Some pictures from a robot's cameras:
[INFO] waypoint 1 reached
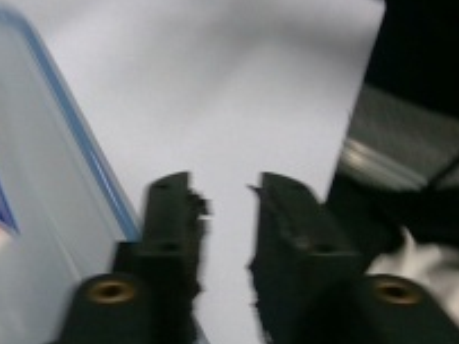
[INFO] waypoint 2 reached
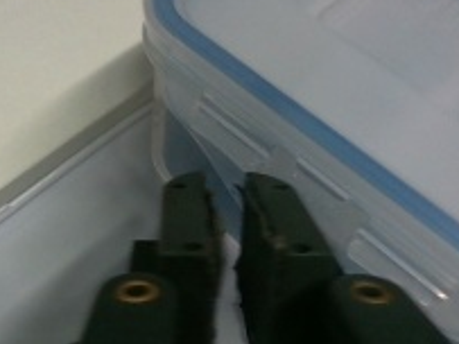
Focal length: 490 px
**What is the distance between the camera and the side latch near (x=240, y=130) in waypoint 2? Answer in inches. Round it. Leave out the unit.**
4

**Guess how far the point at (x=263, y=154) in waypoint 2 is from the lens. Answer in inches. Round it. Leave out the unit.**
4

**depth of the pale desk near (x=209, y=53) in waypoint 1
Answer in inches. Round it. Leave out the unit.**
14

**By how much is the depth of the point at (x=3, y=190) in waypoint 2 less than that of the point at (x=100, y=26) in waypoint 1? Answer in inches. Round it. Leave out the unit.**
7

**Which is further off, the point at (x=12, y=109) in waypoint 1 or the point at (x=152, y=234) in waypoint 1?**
point at (x=12, y=109) in waypoint 1

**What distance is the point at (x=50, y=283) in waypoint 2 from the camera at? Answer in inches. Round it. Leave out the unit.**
5

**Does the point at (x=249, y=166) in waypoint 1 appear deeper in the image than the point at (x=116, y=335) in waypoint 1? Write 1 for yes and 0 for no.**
1

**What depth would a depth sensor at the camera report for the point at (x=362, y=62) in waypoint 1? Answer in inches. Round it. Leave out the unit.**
16

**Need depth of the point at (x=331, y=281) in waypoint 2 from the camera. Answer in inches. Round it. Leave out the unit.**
3

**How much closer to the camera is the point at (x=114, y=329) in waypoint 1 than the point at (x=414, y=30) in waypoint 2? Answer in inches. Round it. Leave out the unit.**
2

